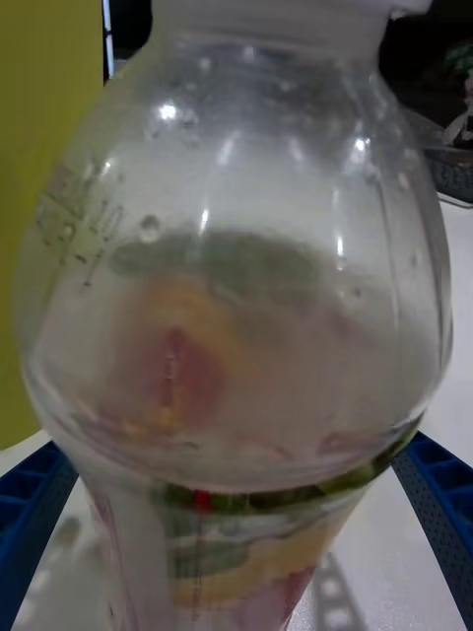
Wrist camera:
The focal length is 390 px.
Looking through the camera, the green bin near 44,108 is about 131 mm away.
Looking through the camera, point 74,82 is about 141 mm away.
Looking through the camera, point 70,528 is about 170 mm away.
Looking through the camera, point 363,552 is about 172 mm away.
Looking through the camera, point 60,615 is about 145 mm away.
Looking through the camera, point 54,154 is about 143 mm away.
